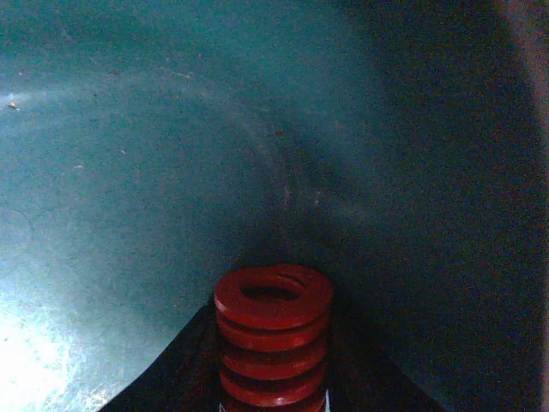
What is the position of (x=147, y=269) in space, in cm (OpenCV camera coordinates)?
(-3.2, 1.7, 8.7)

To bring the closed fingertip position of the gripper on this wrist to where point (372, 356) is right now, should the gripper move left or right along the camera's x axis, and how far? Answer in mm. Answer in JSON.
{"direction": "right", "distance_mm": 18}

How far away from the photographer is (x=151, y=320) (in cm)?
9.0

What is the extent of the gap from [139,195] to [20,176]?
25mm

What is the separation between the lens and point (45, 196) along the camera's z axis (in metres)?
0.074

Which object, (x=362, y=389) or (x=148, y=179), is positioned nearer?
(x=362, y=389)

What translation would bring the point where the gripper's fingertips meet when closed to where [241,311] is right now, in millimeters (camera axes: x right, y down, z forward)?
(-8, -8, -19)

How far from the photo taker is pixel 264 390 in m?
0.077

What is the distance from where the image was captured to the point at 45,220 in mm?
76

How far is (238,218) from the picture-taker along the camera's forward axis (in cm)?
8.9

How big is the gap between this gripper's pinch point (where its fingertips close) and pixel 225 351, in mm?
20

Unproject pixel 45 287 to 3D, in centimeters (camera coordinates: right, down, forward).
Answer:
(-5.5, 2.0, 7.9)

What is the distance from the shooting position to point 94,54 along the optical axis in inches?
2.65

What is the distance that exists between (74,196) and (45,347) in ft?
0.130

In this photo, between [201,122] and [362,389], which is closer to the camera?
[362,389]

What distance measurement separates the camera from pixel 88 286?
8.3 centimetres

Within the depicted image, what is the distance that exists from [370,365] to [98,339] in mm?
69

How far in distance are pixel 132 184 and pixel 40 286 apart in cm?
3.3

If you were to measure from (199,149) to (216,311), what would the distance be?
40 mm

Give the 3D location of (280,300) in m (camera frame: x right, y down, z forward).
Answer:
(0.002, 0.027, 0.093)

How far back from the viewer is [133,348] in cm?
9.1

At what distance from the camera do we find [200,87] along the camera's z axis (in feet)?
0.247

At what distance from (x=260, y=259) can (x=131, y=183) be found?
40mm

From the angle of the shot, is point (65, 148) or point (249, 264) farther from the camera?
point (249, 264)
